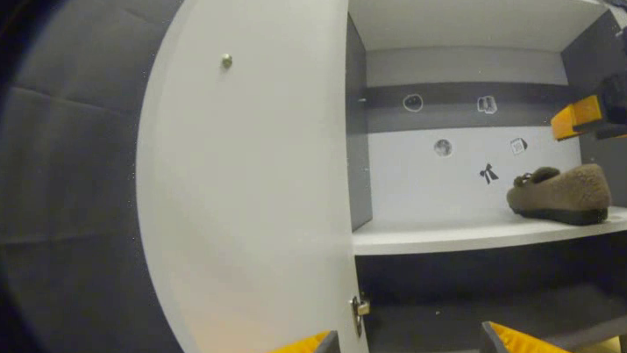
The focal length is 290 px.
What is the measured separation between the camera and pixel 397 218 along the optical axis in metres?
0.667

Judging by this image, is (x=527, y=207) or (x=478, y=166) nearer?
(x=527, y=207)

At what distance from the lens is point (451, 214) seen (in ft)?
2.035

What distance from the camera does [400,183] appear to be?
66.7 cm

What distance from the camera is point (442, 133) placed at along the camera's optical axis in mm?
626

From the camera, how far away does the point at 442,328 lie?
38.3cm

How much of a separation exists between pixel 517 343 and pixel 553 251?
646 mm

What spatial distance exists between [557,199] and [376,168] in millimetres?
443

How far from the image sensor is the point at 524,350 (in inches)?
2.86

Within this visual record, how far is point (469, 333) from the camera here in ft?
1.127

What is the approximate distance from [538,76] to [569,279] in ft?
2.047

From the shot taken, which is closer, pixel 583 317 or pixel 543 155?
pixel 583 317

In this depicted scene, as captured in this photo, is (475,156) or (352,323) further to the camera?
(475,156)

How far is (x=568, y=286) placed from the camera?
0.395 metres

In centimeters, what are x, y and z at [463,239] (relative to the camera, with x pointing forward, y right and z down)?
(32.3, 19.5, 9.5)

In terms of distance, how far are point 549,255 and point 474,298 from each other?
0.255 meters

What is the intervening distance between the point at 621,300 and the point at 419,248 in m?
0.504

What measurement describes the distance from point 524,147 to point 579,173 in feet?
1.107

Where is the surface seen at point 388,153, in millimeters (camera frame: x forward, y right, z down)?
(676, 185, -67)

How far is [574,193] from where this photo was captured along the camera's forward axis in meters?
0.260

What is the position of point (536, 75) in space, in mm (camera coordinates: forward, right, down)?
(524, 558, -329)
